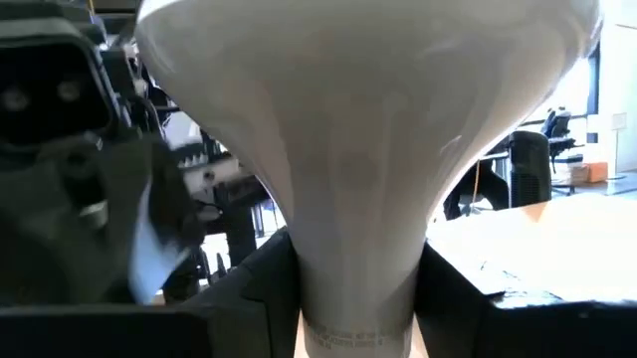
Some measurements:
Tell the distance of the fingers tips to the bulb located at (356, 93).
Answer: 0.066 m
